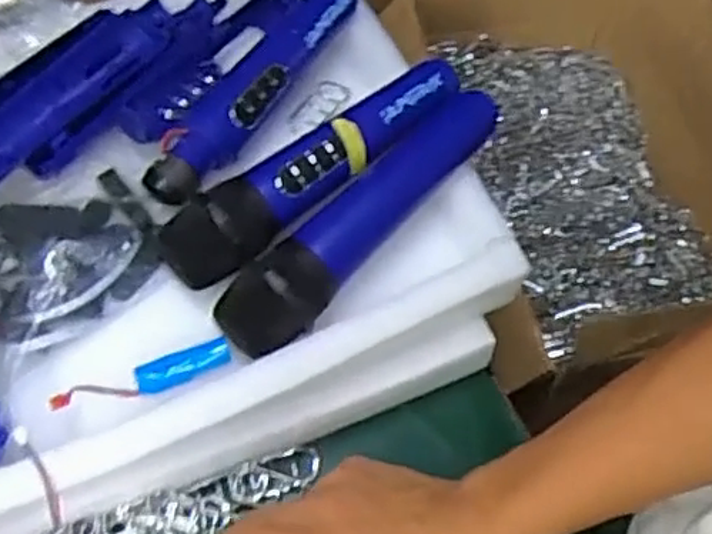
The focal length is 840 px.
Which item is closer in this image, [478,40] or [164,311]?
[164,311]

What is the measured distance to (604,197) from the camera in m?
1.02

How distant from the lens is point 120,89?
516 mm

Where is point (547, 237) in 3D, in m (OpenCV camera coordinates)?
(0.231, -0.035, 1.001)

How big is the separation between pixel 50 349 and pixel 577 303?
64.4cm

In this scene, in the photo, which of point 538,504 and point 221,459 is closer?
point 538,504

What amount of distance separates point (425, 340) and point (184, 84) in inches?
8.68

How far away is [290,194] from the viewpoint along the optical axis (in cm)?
46.5

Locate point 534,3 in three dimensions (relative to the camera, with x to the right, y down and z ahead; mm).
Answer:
(215, -317, 1000)

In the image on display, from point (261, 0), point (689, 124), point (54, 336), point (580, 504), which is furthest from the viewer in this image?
point (689, 124)

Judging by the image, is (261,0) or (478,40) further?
(478,40)

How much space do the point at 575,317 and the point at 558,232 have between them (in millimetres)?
144

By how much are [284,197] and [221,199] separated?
0.03 meters

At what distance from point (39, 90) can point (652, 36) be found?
0.71m

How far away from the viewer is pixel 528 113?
3.517 ft

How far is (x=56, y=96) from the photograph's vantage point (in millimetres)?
510

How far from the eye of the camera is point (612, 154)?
1.05 m

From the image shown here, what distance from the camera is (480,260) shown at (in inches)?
18.59

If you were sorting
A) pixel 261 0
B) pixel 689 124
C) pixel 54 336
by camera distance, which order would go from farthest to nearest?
pixel 689 124, pixel 261 0, pixel 54 336

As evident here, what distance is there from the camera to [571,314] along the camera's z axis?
89.8 centimetres

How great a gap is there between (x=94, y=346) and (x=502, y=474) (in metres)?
0.23

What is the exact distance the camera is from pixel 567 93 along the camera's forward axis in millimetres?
1082

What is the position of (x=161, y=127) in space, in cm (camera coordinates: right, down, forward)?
(-11.8, -8.5, 51.5)
